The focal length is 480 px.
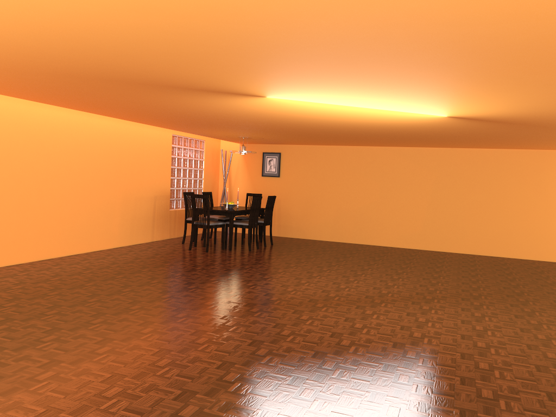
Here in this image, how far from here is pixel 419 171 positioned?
26.5 feet

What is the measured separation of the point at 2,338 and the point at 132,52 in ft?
6.23

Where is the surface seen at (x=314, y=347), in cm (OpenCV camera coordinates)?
(23, 88, 305)

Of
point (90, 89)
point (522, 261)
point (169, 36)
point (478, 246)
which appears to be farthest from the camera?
point (478, 246)

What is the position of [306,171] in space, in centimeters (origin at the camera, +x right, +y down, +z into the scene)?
(52, -67, 878)

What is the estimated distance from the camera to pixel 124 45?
8.29 feet

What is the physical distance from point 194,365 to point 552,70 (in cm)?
254

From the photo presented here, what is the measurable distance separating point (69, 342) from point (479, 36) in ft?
9.13

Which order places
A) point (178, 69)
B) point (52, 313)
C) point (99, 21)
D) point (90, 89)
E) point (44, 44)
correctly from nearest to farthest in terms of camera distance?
point (99, 21) → point (44, 44) → point (178, 69) → point (52, 313) → point (90, 89)

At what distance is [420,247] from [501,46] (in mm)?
6202

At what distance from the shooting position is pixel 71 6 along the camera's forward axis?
1.96 m

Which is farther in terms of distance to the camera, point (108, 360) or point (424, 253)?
point (424, 253)

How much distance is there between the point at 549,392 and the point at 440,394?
0.61m

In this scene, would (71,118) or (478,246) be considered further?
(478,246)

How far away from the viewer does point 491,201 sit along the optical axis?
769cm

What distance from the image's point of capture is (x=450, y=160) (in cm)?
789

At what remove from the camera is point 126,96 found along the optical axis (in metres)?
4.23

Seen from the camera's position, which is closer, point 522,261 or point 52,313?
point 52,313

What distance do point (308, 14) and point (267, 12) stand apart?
16cm

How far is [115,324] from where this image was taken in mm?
3327

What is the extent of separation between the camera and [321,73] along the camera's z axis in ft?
9.71

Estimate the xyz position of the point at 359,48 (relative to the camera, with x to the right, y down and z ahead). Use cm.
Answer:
(40, -79, 238)

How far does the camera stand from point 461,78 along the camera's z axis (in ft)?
9.55
